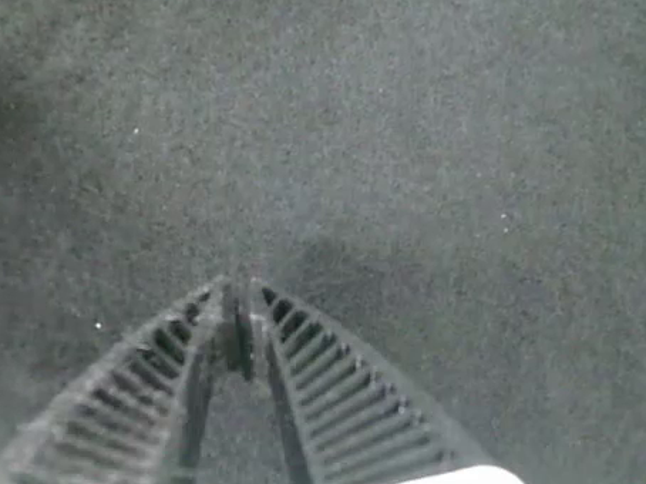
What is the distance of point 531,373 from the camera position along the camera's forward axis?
148 millimetres

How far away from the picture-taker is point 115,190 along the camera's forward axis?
0.142m

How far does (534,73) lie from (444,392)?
77 millimetres

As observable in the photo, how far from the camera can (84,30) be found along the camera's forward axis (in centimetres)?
14.5

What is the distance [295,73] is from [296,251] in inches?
1.64

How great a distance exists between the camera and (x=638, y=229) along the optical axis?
0.153 meters

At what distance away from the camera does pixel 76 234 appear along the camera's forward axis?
0.140 m

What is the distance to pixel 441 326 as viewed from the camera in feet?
0.481

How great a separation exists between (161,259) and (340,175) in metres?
0.045

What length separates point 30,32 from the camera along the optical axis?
0.144 m

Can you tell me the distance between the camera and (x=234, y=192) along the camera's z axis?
0.475 ft

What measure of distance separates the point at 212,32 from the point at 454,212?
70 millimetres

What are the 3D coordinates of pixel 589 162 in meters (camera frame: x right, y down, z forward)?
(0.062, -0.018, 0.154)

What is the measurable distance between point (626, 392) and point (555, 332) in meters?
0.020

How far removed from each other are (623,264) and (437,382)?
2.00 inches

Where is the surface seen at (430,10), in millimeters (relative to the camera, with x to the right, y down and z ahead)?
(26, -55, 153)

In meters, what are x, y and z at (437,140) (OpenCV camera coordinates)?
(0.027, -0.024, 0.151)

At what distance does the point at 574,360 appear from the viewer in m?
0.149
